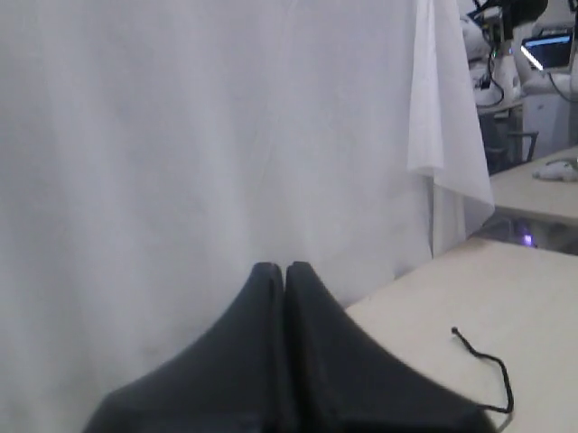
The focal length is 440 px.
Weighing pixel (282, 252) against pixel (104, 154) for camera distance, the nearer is pixel (104, 154).
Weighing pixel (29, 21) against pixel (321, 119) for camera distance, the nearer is pixel (29, 21).
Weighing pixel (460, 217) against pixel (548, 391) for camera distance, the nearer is pixel (548, 391).
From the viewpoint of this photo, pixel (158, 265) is 26.7 in away.
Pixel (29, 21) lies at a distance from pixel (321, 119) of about 18.7 in.
